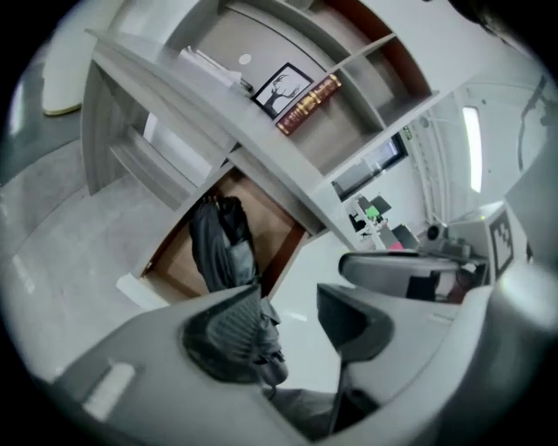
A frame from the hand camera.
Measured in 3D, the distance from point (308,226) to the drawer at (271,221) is 0.083 meters.
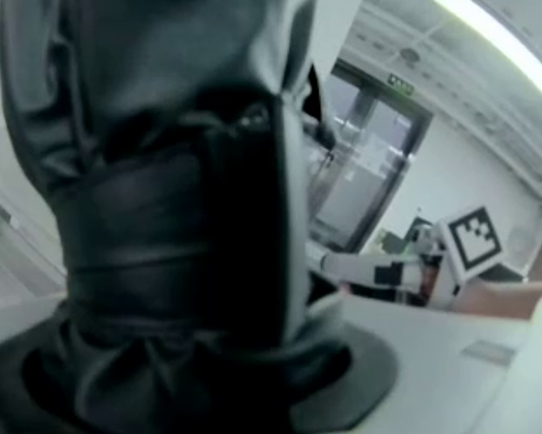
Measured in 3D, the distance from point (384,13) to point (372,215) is 2.631 meters.
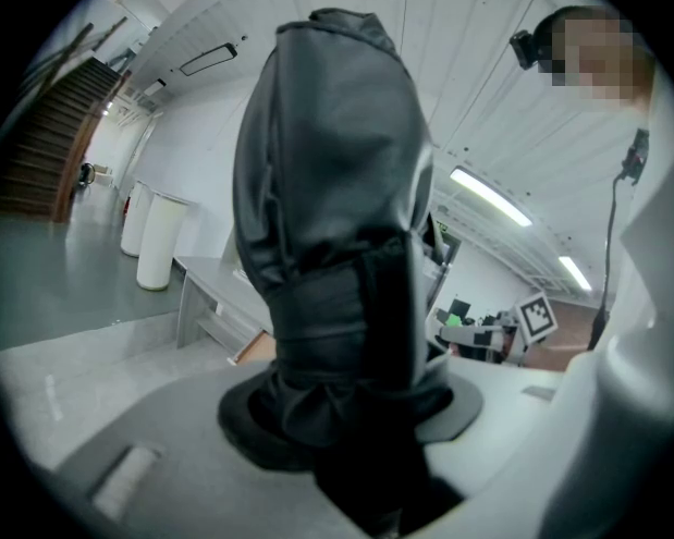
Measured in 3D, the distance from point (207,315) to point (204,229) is 0.793 meters.
